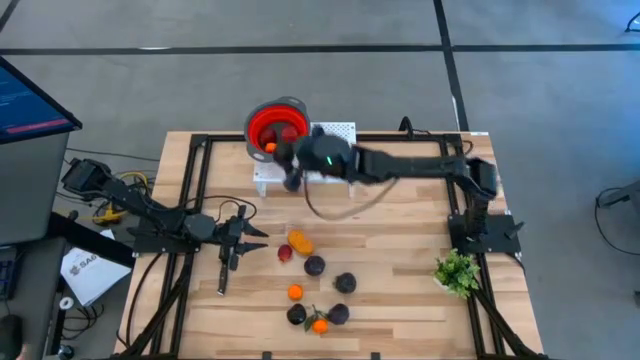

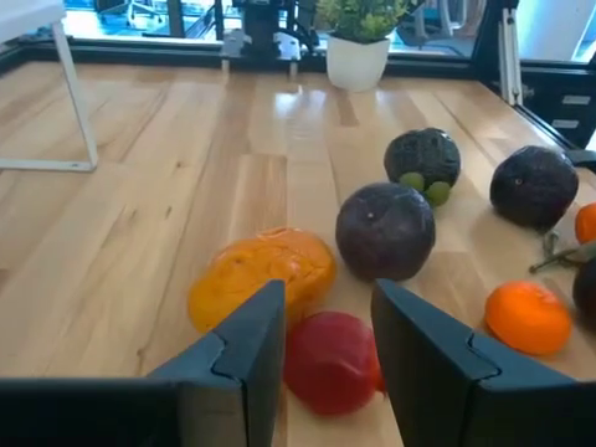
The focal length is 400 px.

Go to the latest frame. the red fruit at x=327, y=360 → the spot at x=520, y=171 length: 23.7 cm.
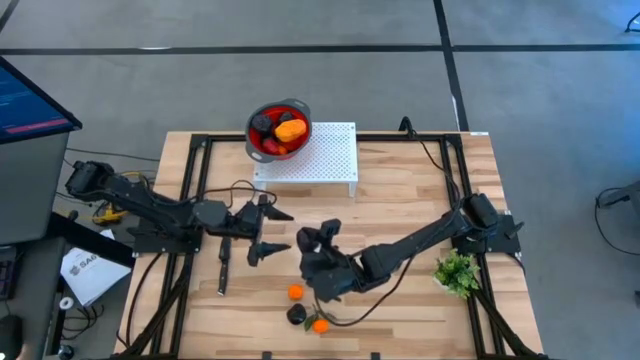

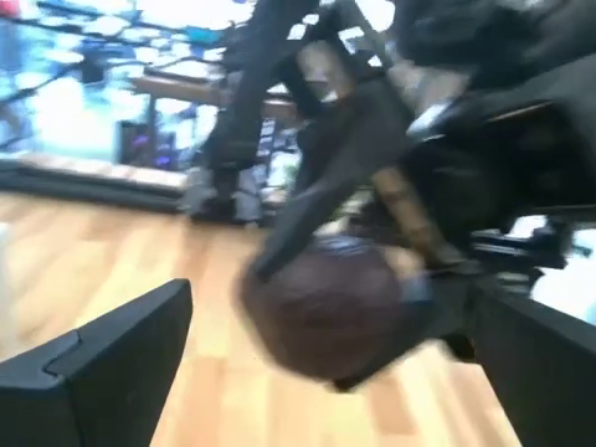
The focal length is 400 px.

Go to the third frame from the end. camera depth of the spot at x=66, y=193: 34.0 cm.
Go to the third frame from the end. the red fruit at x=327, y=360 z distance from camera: 17.4 cm.
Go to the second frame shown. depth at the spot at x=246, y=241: 22.1 cm.
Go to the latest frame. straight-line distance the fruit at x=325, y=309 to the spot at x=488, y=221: 8.7 cm.
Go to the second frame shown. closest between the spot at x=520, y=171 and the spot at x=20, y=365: The spot at x=20, y=365.
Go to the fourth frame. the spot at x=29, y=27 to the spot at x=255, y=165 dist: 395.9 cm.
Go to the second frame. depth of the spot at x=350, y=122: 49.4 cm.
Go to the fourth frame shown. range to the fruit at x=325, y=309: 13.5 cm.
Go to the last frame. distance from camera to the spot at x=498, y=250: 72.8 cm.
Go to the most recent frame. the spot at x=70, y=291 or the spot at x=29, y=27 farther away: The spot at x=29, y=27.
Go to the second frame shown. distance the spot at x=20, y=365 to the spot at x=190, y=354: 20.0 cm.
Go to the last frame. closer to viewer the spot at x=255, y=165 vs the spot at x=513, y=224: The spot at x=513, y=224.
